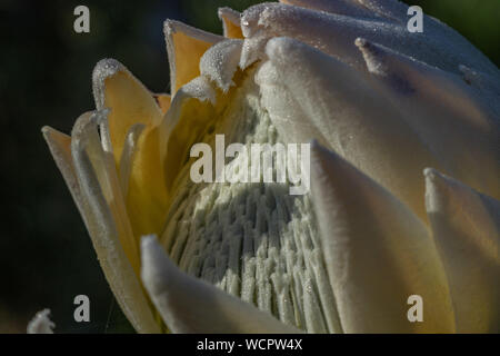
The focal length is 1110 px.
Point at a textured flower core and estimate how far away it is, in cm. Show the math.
Location: (252, 229)
Edges: (208, 129), (299, 327)
Apparent span = sqrt((299 - 208)^2 + (327 - 129)^2) = 218 px
Actual span: about 5.6 cm
Depth = focal length * actual span / apparent span = 1110 * 5.6 / 218 = 28.5 cm
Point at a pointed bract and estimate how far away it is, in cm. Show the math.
Location: (376, 254)
Edges: (313, 142), (422, 332)
Apparent span = sqrt((422 - 313)^2 + (332 - 142)^2) = 219 px
Actual span: about 4.7 cm
Depth = focal length * actual span / apparent span = 1110 * 4.7 / 219 = 23.8 cm
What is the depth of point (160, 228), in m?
0.310
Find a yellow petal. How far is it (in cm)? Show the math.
Location: (108, 221)
Edges: (79, 119), (141, 330)
Apparent span = sqrt((141 - 79)^2 + (330 - 119)^2) = 220 px
Actual span: about 5.5 cm
Depth = focal length * actual span / apparent span = 1110 * 5.5 / 220 = 27.8 cm
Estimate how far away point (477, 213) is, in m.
0.244
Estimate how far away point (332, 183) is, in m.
0.233
